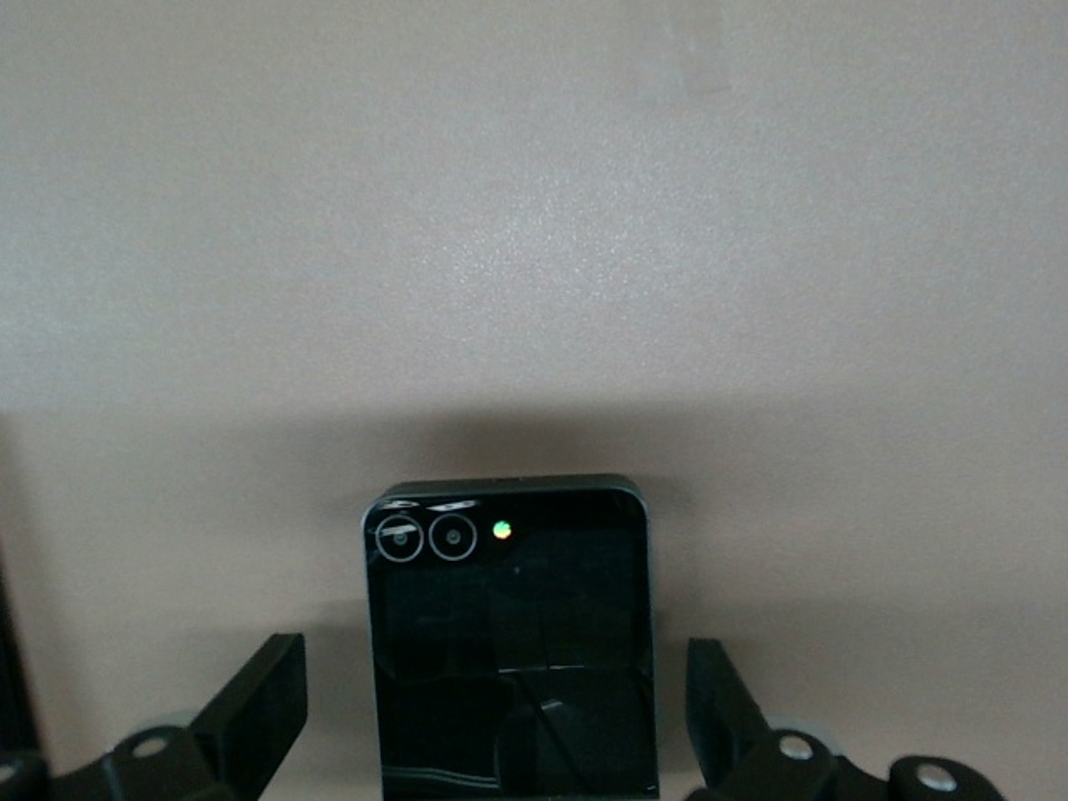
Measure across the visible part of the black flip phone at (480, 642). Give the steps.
Physical size ≈ 6.9 cm
Edge pixels: (370, 647), (654, 636)
Size in pixels = √((654 − 370)² + (647 − 636)²) = 284 px
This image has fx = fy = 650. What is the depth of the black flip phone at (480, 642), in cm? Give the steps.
Distance from the camera = focal length × physical size ÷ size in pixels = 650 × 6.9 ÷ 284 = 15.8 cm
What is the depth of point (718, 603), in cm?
17.3
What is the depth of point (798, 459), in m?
0.169
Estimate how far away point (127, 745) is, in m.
0.104
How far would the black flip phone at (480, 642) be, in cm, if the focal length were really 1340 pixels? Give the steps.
Distance from the camera = focal length × physical size ÷ size in pixels = 1340 × 6.9 ÷ 284 = 32.6 cm
